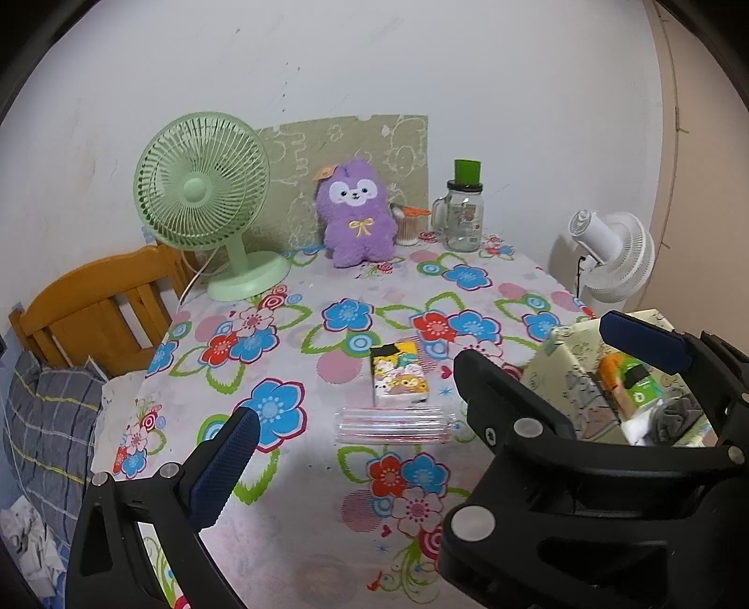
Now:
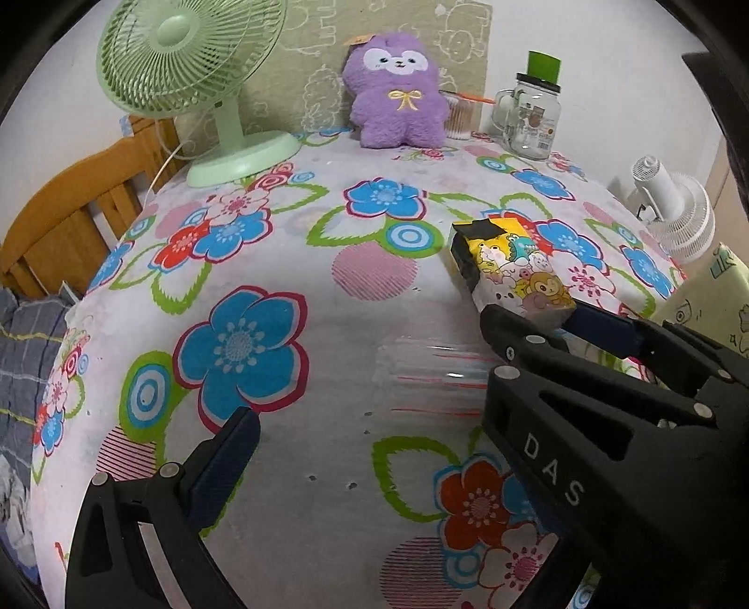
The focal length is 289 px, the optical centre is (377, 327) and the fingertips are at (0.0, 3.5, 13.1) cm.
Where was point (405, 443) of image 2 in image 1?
[353, 449]
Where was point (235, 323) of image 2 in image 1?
[266, 398]
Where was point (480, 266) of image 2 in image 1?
[375, 371]
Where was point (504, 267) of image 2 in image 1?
[389, 371]
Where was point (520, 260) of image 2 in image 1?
[399, 368]
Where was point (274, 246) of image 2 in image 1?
[282, 353]
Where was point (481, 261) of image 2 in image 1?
[375, 369]
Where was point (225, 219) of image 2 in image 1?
[247, 332]
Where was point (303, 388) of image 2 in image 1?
[305, 427]
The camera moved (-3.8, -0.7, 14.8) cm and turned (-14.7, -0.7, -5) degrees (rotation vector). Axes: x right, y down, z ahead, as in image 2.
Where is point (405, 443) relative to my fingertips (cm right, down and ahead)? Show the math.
Same point in image 1: (353, 449)
Lens distortion: too large to triangulate
Depth by eye ≈ 11.5 cm
Right of the camera ≈ 1.2 cm
Down from the camera ≈ 4.9 cm
Offset = (right, down, depth) − fingertips = (1.2, 4.9, 11.5) − (0.0, 3.5, 13.1) = (1.2, 1.4, -1.6) cm
Is that point where the fingertips would close? yes
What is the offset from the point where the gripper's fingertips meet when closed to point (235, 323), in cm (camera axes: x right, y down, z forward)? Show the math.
Same point in image 1: (266, 398)
Lens distortion: too large to triangulate
Depth by eye ≈ 15.4 cm
Right of the camera ≈ -8.3 cm
Down from the camera ≈ -0.3 cm
Offset = (right, down, depth) − fingertips = (-8.3, -0.3, 15.4) − (0.0, 3.5, 13.1) = (-8.3, -3.8, 2.3) cm
Is that point where the fingertips would close? no
